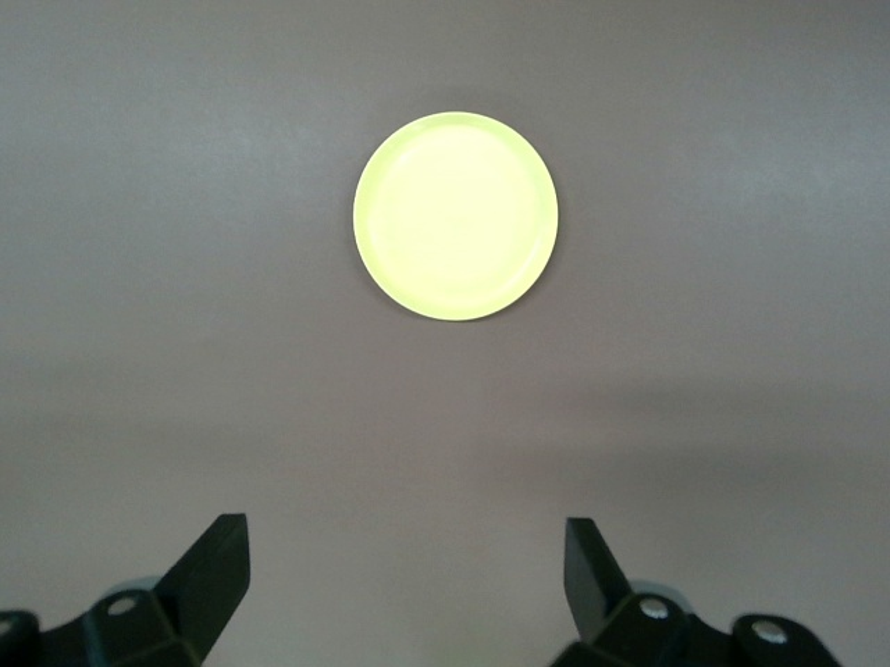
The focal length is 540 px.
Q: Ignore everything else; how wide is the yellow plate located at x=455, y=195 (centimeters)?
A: about 18.4 centimeters
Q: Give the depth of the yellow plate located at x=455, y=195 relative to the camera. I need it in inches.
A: about 19.4 inches
